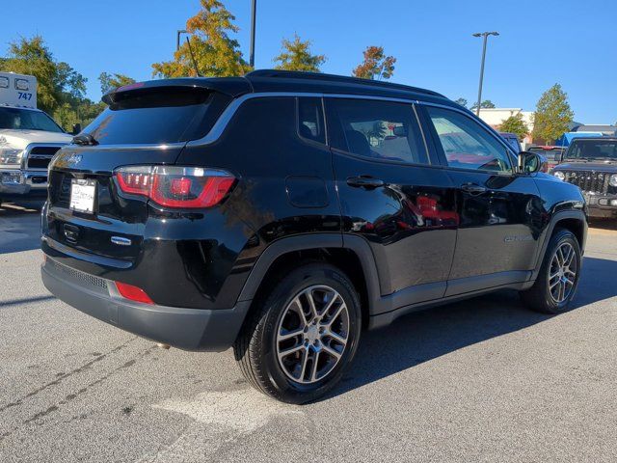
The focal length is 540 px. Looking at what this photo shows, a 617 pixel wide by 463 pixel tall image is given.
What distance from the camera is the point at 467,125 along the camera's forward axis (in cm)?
432

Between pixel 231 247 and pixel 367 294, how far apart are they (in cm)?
108

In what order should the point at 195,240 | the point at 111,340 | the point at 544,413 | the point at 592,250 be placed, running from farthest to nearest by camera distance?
1. the point at 592,250
2. the point at 111,340
3. the point at 544,413
4. the point at 195,240

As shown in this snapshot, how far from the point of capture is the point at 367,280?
335 centimetres

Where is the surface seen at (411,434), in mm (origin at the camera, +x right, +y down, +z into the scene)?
(544, 1075, 2859)

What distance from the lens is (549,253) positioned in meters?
4.91

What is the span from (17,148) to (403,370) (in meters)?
9.02

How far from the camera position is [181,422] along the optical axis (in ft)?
9.45

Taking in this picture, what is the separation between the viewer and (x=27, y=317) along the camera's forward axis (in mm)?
4418

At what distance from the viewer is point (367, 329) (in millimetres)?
3555

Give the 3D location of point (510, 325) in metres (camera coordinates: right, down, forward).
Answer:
(1.79, 0.83, 4.77)

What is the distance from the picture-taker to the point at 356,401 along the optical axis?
3.21 metres

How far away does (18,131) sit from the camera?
1059 cm

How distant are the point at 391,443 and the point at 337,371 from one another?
2.05 feet

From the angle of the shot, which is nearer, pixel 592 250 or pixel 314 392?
pixel 314 392

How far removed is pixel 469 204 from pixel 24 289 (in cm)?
419

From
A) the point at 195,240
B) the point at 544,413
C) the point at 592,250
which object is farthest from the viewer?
the point at 592,250

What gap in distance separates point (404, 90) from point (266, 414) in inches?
98.3

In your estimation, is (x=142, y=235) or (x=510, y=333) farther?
(x=510, y=333)

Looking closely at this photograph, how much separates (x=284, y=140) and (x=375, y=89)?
1053 mm

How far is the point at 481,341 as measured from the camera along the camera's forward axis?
432 cm

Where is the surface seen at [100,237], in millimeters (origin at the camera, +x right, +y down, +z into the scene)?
(-1126, 34, 2926)

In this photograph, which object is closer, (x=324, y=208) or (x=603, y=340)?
(x=324, y=208)
